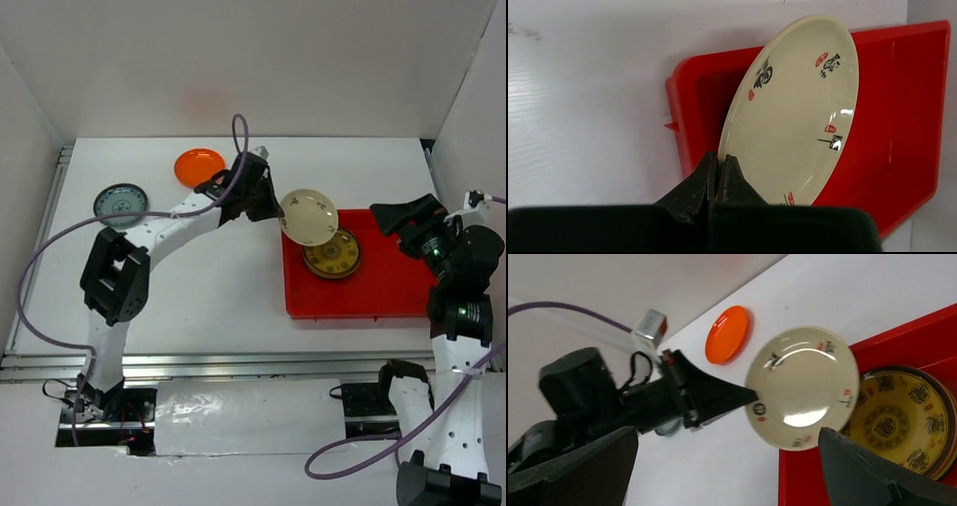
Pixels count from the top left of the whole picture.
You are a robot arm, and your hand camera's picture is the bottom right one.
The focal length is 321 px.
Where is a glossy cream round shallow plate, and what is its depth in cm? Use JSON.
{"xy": [803, 387], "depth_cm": 37.6}
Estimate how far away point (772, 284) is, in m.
0.704
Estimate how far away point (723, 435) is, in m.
0.659
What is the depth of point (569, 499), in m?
0.091
